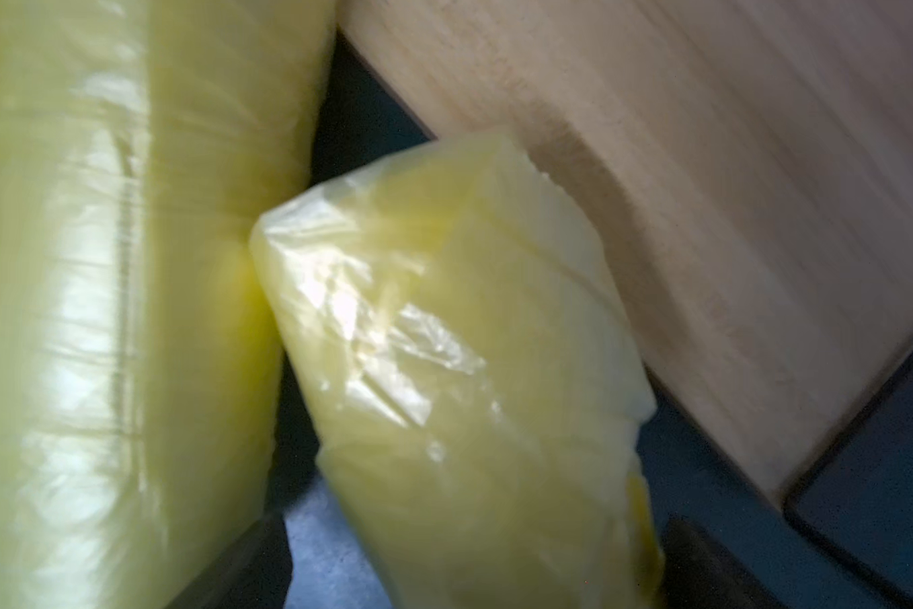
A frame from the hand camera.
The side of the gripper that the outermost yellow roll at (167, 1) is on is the left.
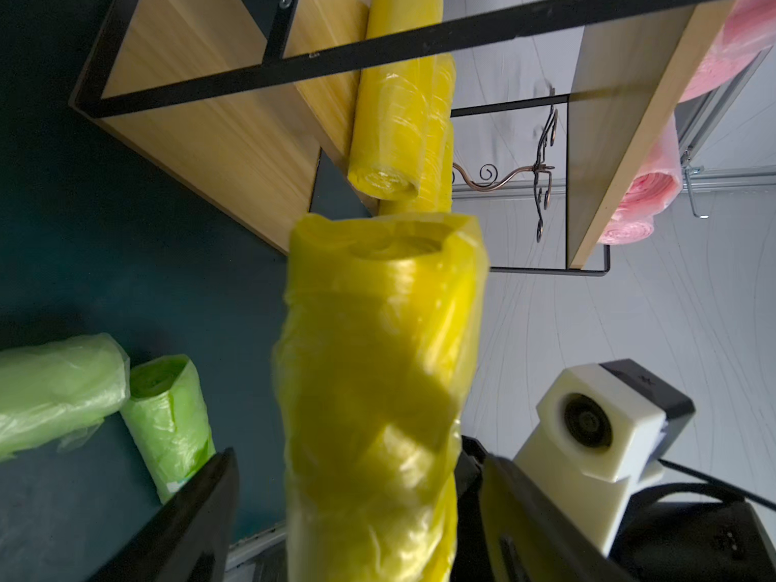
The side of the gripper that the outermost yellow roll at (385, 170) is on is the right.
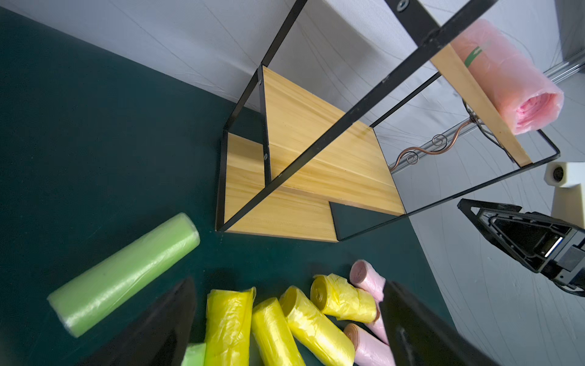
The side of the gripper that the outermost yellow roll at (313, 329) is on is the right.
